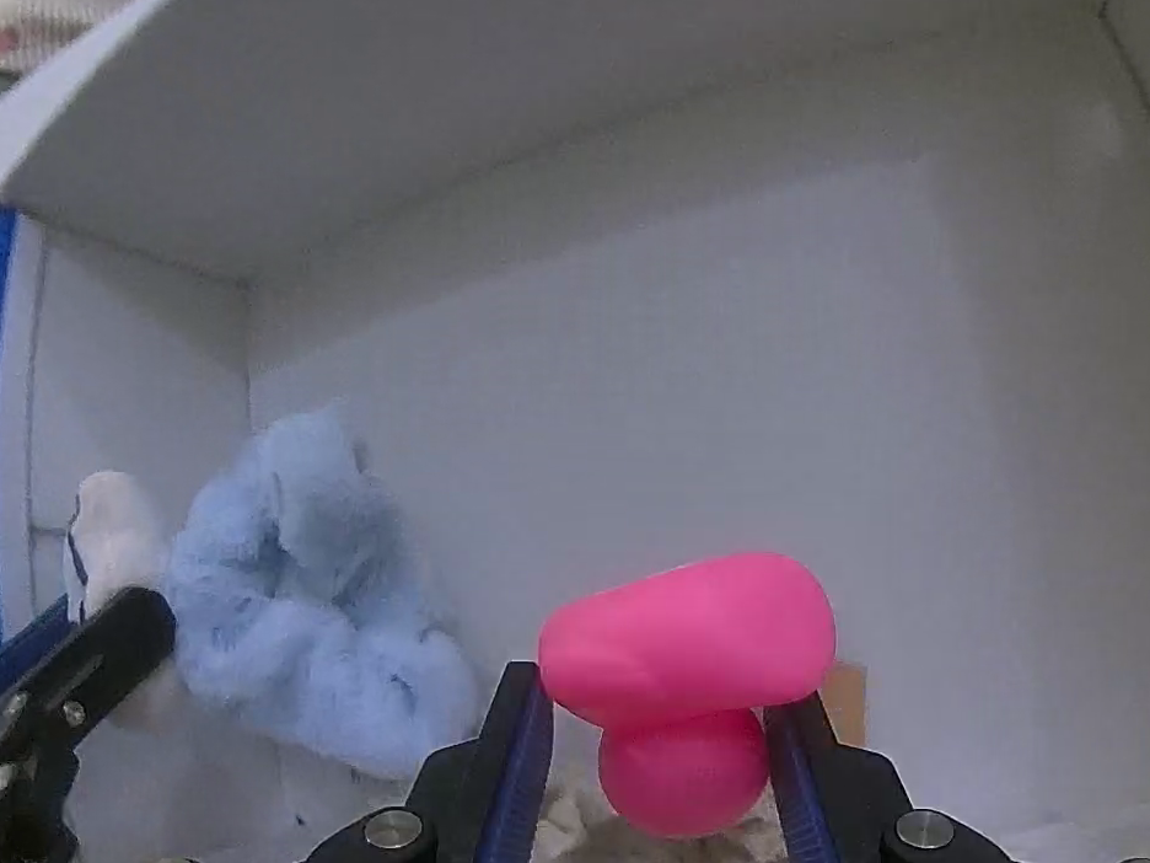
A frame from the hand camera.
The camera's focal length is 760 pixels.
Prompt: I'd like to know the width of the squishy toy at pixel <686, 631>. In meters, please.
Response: 0.036

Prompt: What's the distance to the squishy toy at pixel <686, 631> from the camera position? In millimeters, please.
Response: 99

